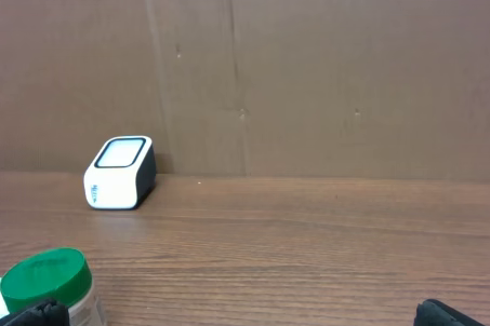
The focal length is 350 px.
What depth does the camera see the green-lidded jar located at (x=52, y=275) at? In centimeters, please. Roughly 28.5 cm from the viewpoint.
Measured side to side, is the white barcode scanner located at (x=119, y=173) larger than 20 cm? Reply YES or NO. NO
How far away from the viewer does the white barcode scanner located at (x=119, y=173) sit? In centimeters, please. Roughly 55.1 cm.
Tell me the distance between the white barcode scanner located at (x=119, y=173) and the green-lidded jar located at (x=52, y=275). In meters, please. About 0.285 m, straight-line.
